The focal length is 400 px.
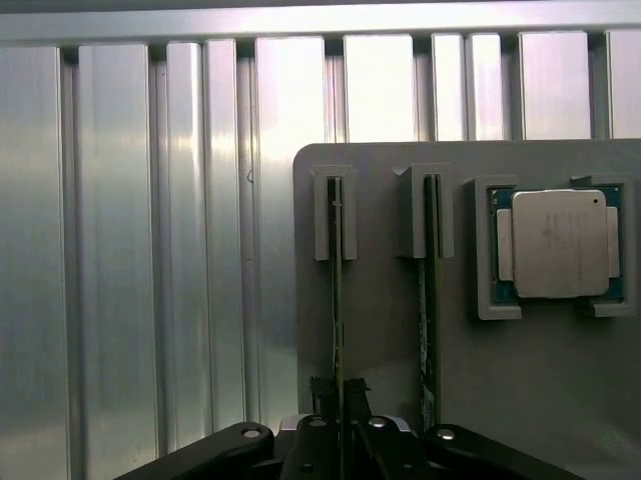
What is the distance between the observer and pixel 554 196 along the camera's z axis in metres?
0.155

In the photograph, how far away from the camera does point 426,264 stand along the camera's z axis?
0.152 metres

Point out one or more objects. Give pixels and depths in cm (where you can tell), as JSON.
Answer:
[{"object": "grey holder", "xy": [381, 330], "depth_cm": 16.7}, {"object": "spare stick", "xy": [429, 300], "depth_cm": 15.3}, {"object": "ram", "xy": [337, 290]}]

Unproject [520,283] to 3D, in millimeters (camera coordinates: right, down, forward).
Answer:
(79, 15, 155)

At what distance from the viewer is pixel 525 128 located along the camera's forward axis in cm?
17.6

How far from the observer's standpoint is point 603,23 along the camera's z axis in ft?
0.583

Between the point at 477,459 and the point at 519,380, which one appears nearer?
the point at 477,459

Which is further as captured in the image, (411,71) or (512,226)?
(411,71)

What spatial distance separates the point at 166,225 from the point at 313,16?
0.379 ft

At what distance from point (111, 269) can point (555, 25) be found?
229 millimetres

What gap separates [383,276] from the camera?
0.550 feet

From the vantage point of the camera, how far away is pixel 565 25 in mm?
178

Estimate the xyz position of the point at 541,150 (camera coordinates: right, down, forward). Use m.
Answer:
(0.097, -0.041, 0.170)

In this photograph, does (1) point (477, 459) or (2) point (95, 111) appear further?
(2) point (95, 111)

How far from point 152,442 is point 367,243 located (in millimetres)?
129

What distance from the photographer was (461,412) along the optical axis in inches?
6.58

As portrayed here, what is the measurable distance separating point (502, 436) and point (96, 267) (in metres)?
0.192

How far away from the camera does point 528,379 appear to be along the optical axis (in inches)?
6.60
